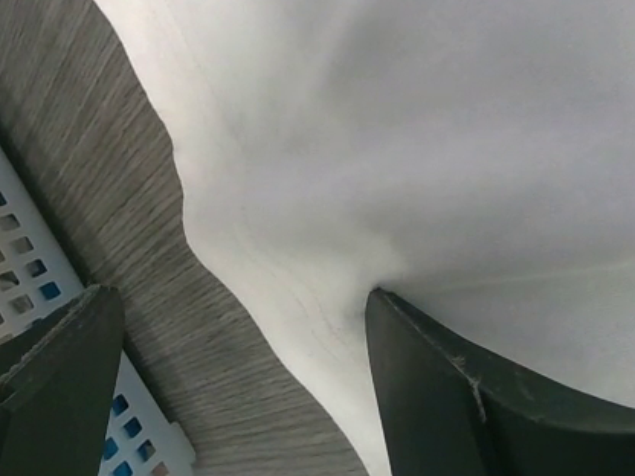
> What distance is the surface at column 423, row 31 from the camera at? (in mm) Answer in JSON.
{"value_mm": 120}
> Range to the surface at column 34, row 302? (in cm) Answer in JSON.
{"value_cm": 21.8}
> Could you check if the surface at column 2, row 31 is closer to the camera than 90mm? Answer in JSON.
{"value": false}
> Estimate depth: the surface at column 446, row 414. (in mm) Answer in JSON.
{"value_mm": 94}
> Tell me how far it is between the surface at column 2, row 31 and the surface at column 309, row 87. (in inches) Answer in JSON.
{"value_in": 5.7}
